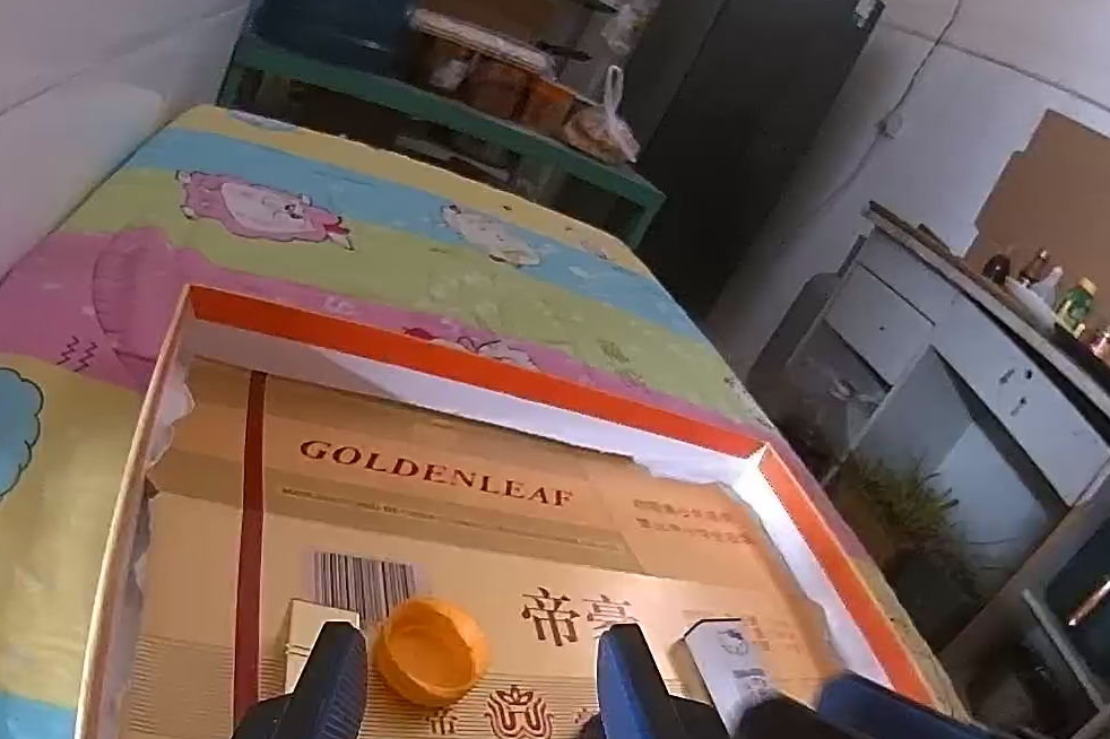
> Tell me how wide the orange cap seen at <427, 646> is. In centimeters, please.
3.0
